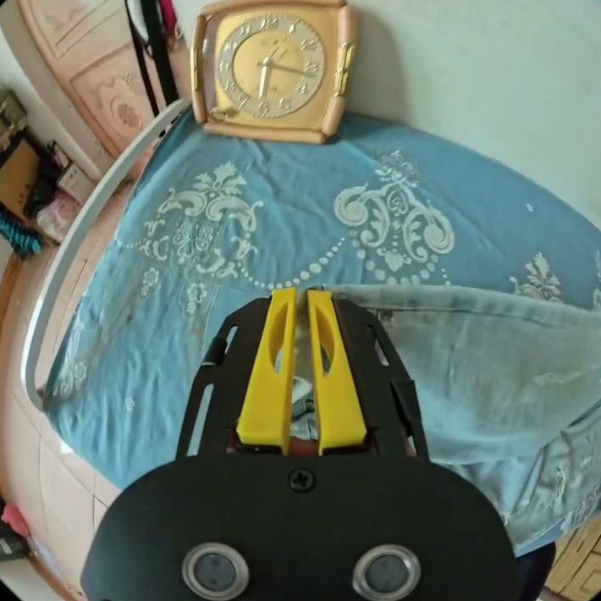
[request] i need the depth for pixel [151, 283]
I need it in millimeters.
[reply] Around 480 mm
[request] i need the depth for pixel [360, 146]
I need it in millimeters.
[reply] Around 574 mm
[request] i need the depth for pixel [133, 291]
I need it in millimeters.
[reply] Around 476 mm
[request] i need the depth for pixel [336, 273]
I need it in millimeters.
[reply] Around 468 mm
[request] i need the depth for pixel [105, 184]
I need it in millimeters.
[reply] Around 441 mm
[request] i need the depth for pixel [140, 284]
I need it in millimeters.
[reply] Around 481 mm
